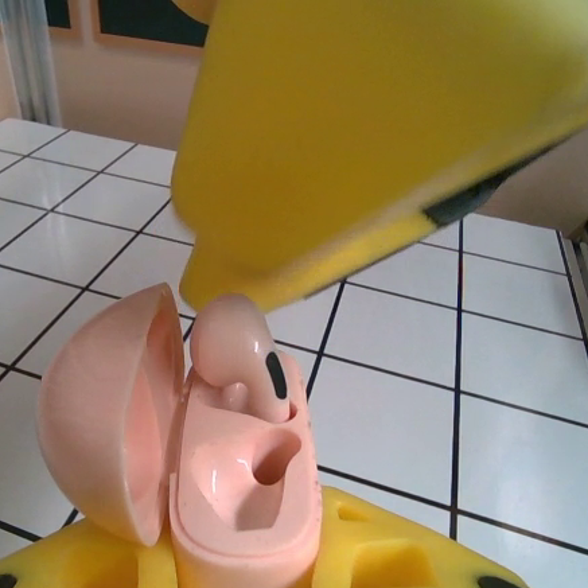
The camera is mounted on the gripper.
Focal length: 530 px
Query: From this vantage point, how far off is the pink charging case? No need to be exact. Say it as you would aloud.
Result: Seven centimetres
Query: Depth estimate for the pink earbud, please. No need to be exact. Say it as you would aloud.
Result: Eight centimetres
Query: How much length does the pink earbud have? No need to be exact. Say it as you would aloud.
Result: Two centimetres
